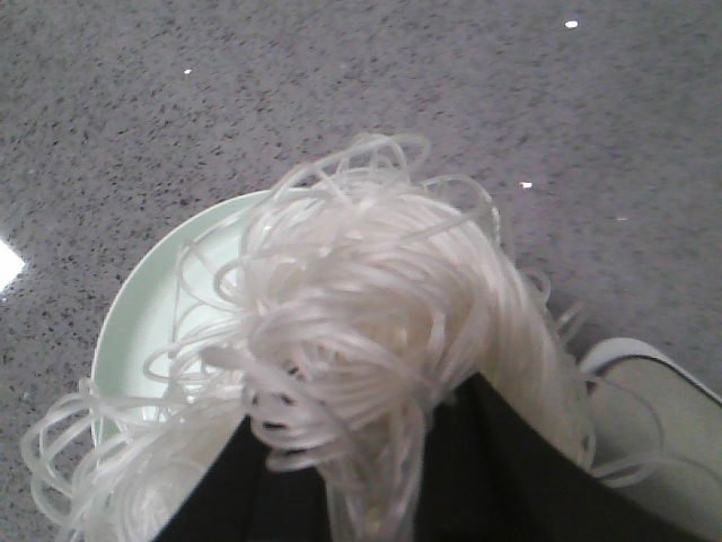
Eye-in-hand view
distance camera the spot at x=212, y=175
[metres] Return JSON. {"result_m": 0.32}
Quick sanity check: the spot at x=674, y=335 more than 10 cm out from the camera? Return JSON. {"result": true}
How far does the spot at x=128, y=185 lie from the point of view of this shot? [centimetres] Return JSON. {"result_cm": 33}
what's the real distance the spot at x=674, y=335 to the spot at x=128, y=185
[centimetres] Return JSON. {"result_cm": 30}
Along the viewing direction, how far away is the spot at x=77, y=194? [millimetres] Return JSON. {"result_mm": 328}
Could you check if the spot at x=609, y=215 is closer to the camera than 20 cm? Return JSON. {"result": false}
